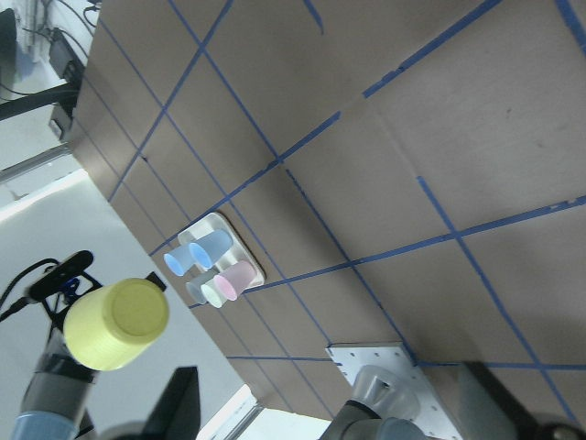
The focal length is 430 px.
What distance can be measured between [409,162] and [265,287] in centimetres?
59.6

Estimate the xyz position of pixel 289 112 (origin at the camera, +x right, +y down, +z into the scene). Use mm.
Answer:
(-8, -178, 703)

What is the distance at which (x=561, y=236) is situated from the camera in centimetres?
51.7

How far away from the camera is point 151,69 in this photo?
0.897 metres

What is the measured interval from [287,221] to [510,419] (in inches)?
30.32

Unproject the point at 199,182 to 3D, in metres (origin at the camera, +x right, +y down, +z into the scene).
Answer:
(-0.230, -0.089, 1.024)

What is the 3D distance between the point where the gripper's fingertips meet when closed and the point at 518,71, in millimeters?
428

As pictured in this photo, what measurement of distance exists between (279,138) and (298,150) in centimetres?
4.2

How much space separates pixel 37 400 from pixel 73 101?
970 mm

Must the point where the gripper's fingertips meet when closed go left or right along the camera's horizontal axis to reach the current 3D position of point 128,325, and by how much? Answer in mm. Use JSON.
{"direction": "left", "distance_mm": 178}

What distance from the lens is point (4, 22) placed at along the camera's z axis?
117.5cm

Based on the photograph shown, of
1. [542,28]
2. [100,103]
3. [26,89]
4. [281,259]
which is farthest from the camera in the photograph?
[26,89]

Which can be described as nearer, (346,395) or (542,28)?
(542,28)

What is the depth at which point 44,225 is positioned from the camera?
244.5 cm

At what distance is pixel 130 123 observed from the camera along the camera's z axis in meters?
1.090

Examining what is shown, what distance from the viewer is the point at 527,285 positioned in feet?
1.918

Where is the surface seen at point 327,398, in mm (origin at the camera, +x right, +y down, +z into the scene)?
(92, 503, 1203)

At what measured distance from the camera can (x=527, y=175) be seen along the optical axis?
505 millimetres

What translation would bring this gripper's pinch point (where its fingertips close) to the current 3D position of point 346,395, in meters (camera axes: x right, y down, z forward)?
(0.124, 0.401, 0.955)

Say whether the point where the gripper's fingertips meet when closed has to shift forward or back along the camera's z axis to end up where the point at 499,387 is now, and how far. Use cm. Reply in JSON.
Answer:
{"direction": "back", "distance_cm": 3.6}

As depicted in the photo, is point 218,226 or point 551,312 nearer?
point 551,312

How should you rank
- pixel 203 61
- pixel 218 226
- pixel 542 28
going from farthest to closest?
pixel 218 226 > pixel 203 61 > pixel 542 28

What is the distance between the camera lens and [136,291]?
442 millimetres

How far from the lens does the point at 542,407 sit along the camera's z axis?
68.6 centimetres

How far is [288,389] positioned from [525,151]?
1.095m

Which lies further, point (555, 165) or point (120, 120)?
point (120, 120)

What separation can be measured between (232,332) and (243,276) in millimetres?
450
